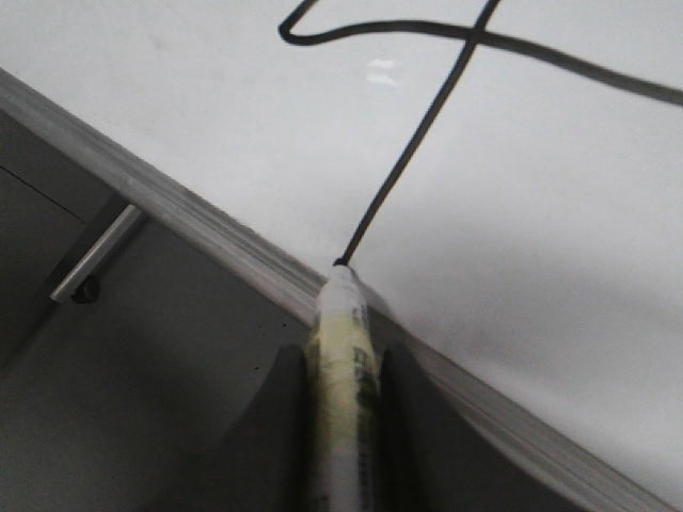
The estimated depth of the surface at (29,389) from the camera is 119.8 centimetres.
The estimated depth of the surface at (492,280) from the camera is 14.6 centimetres.
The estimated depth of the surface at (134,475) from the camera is 107.1 centimetres.
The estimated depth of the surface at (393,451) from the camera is 8.9 centimetres.
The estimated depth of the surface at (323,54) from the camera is 15.8 centimetres.
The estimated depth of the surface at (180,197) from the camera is 21.0 centimetres.
